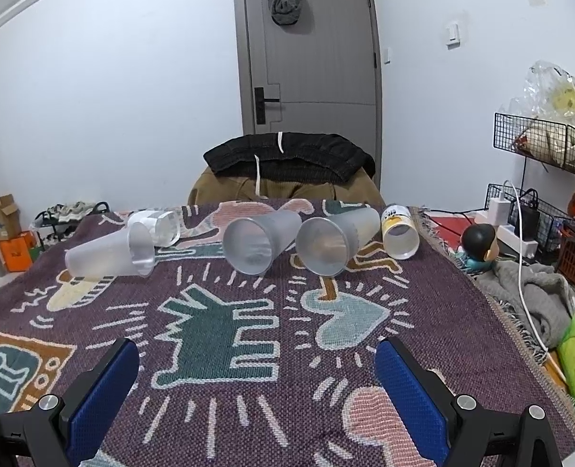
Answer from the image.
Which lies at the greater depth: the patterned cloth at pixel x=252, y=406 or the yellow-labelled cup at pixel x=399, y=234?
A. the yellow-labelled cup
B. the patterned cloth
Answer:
A
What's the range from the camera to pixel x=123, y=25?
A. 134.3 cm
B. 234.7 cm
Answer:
A
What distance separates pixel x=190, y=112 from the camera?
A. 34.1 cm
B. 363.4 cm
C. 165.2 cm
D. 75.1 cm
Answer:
C
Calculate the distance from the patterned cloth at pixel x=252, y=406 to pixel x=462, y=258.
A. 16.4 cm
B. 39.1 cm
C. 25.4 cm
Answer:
B
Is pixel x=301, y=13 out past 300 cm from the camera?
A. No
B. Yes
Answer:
A
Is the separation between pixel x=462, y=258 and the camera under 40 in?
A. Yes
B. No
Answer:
A
